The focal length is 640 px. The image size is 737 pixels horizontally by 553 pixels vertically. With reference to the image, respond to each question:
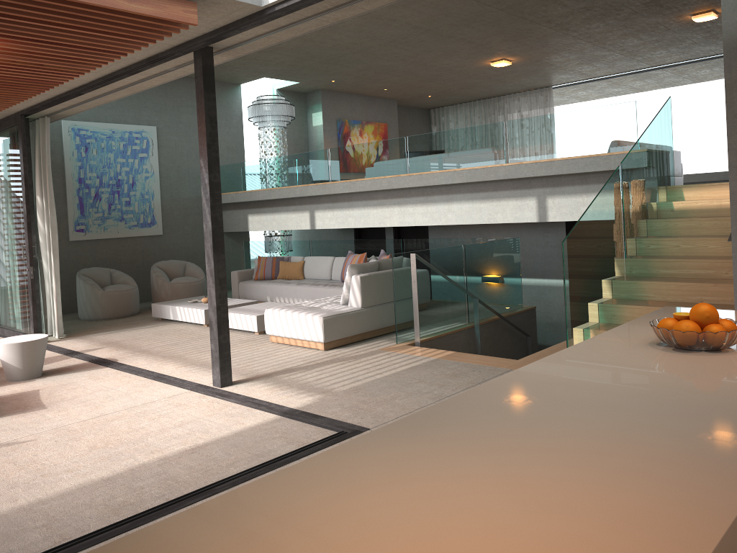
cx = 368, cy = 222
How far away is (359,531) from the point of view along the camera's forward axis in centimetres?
109

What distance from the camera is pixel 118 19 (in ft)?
13.4

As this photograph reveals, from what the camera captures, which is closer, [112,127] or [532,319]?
[532,319]

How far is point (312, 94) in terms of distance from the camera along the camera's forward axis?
14688mm

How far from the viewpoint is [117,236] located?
11415mm

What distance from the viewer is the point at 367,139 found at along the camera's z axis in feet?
51.0

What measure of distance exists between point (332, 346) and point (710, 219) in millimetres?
4007

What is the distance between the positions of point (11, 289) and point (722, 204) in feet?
28.6

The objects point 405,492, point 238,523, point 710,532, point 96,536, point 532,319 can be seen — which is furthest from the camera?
point 532,319

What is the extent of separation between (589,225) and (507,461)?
15.1 ft

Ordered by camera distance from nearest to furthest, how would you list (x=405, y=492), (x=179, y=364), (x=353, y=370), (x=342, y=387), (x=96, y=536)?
1. (x=405, y=492)
2. (x=96, y=536)
3. (x=342, y=387)
4. (x=353, y=370)
5. (x=179, y=364)

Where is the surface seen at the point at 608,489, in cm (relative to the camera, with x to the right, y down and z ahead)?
(45, 50, 120)

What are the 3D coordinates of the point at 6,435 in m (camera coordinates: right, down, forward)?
(-2.60, 1.53, 4.57)

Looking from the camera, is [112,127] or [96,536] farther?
[112,127]

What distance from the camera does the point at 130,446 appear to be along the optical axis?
166 inches

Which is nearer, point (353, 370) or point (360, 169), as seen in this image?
point (353, 370)

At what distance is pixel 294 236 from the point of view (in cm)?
1403

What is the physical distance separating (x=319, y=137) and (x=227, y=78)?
8.56 feet

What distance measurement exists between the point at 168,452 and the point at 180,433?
351 mm

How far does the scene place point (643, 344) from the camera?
2360 mm

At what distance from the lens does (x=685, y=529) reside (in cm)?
104

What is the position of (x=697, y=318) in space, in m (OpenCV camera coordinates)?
(1.16, 0.34, 2.23)

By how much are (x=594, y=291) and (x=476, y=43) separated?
6.69 metres
